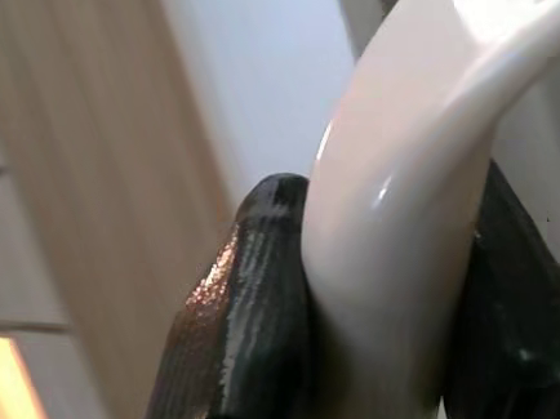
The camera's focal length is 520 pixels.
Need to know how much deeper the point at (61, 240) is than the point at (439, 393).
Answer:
about 806mm
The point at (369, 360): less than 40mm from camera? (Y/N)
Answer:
N
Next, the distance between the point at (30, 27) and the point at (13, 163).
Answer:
about 238mm
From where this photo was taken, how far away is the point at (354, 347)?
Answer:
about 64mm
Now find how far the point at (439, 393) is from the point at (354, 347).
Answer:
about 16mm
